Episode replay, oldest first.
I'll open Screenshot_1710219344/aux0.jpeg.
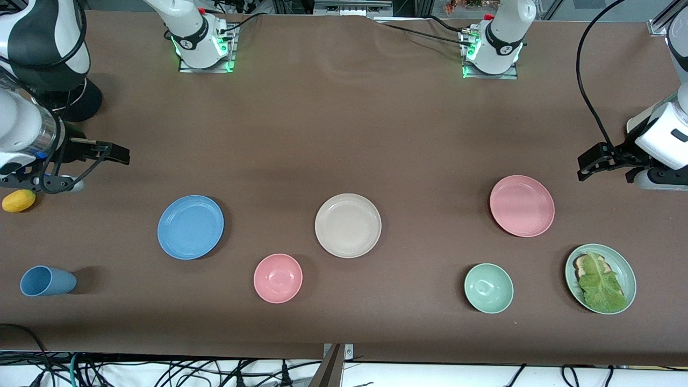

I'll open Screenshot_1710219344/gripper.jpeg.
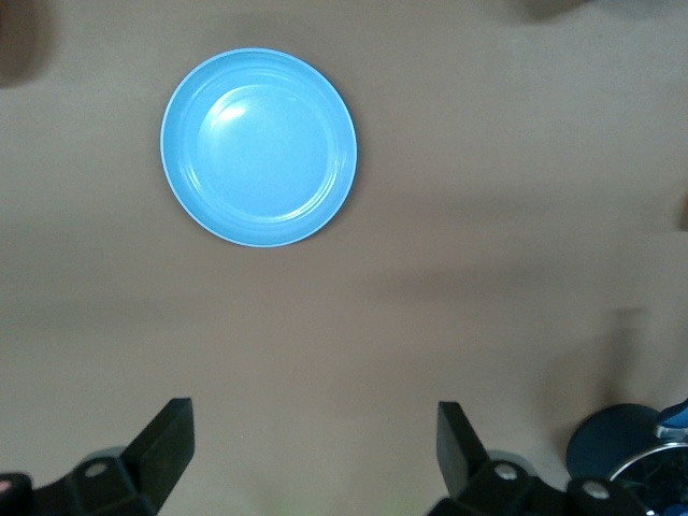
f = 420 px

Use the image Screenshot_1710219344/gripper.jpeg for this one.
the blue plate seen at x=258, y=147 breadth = 202 mm.
